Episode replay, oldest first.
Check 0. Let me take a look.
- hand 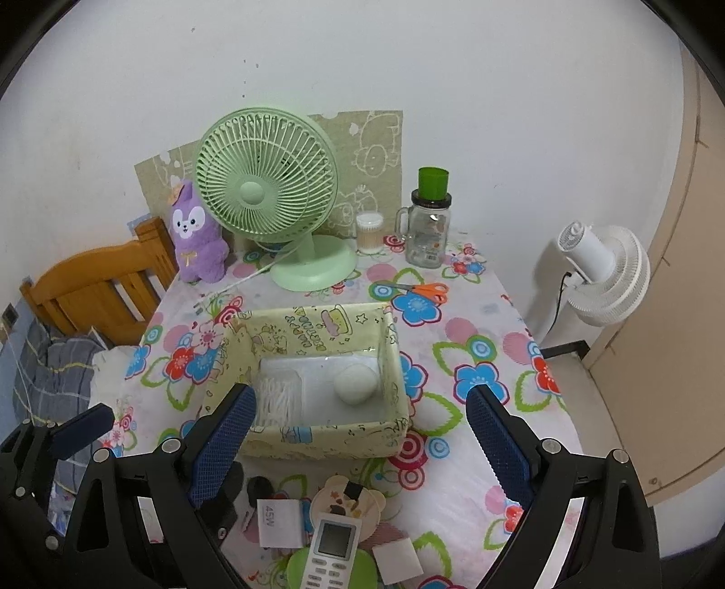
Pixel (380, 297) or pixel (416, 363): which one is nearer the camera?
pixel (416, 363)
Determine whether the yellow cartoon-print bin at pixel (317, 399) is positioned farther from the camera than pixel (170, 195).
no
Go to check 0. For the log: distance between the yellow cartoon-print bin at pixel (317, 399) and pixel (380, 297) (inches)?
8.3 inches
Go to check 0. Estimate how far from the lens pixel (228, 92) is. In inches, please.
14.3 inches
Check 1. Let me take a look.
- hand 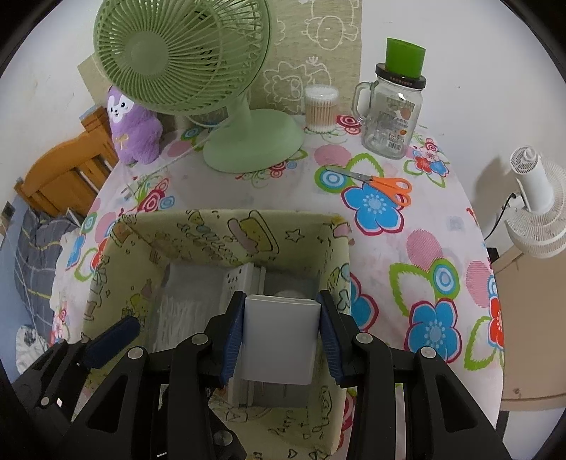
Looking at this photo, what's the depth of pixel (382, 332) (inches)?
7.2 inches
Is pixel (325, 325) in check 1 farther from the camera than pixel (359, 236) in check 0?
no
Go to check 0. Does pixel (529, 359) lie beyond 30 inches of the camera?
no
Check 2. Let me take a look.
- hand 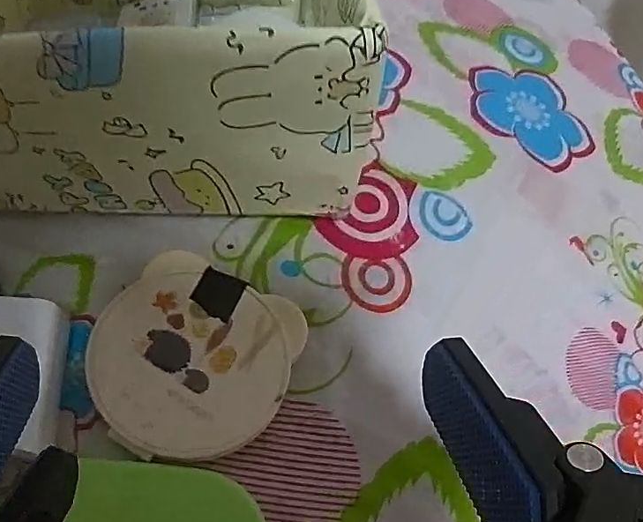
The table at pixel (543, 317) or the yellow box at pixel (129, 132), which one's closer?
the yellow box
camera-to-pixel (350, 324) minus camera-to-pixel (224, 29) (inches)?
2.6 inches
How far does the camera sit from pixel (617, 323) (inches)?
9.0 inches
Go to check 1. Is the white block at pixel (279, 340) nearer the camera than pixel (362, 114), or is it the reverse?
the white block at pixel (279, 340)
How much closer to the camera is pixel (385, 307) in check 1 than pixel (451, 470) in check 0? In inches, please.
2.8 inches
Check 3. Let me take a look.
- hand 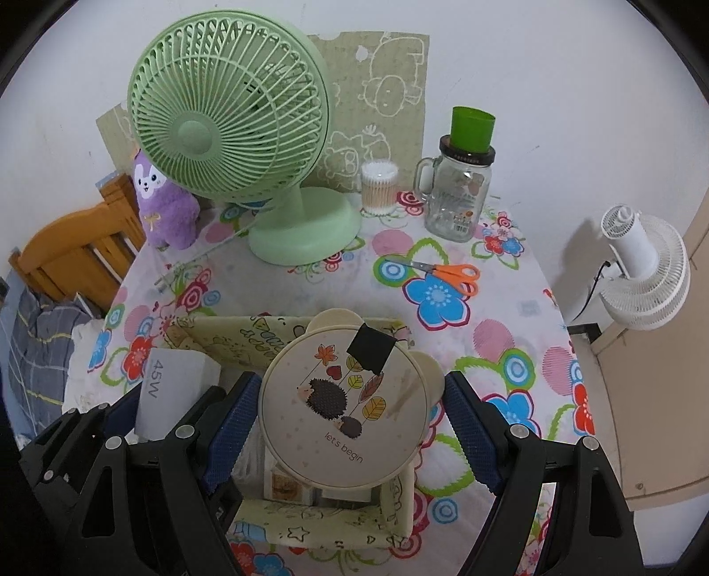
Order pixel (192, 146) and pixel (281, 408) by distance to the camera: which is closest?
pixel (281, 408)
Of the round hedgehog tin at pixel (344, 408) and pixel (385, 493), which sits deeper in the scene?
pixel (385, 493)
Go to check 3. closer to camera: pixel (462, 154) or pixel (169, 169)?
pixel (169, 169)
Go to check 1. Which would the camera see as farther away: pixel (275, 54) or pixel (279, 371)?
pixel (275, 54)
